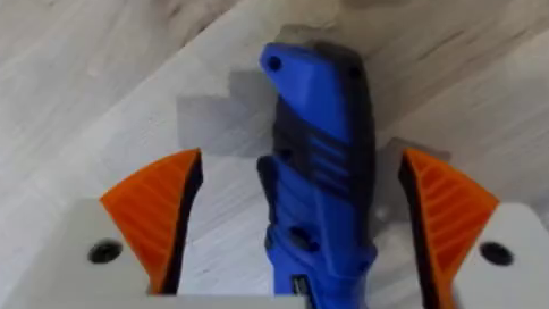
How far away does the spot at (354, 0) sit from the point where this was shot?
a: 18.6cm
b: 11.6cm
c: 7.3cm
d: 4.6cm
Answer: a: 18.6cm
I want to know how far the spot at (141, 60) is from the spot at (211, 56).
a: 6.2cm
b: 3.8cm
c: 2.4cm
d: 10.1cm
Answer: b: 3.8cm
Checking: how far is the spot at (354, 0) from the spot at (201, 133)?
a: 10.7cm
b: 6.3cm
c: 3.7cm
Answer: a: 10.7cm
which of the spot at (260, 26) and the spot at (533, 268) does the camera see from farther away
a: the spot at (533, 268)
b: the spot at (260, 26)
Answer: b: the spot at (260, 26)
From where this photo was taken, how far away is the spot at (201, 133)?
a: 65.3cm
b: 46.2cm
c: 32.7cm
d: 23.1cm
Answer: d: 23.1cm
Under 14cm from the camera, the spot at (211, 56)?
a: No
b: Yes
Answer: a: No
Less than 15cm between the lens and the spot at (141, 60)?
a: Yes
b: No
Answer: b: No
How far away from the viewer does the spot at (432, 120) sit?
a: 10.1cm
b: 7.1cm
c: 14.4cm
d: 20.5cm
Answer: d: 20.5cm
